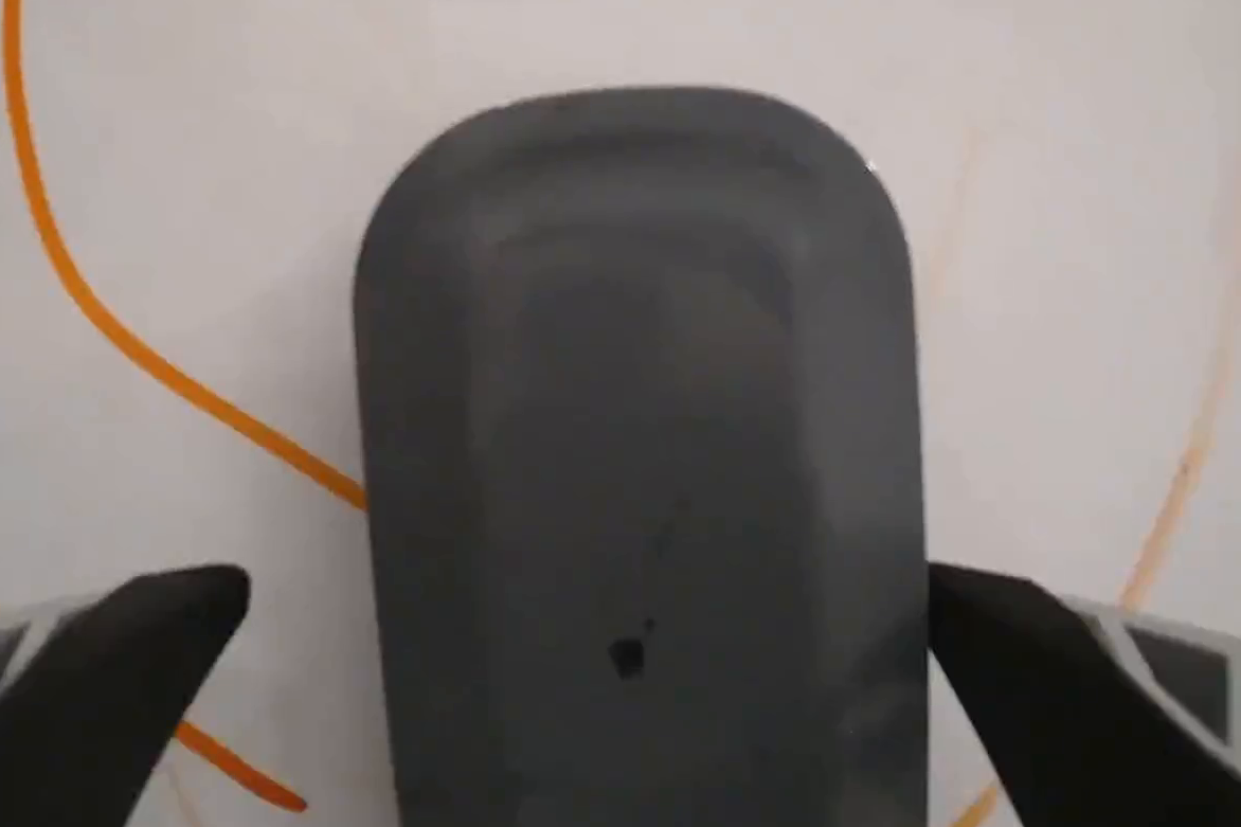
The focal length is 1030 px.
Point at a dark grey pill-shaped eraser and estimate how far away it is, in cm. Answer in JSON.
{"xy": [644, 579], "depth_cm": 10.5}
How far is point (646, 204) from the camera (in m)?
0.103
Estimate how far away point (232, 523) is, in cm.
13.1
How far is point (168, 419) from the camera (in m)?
0.130
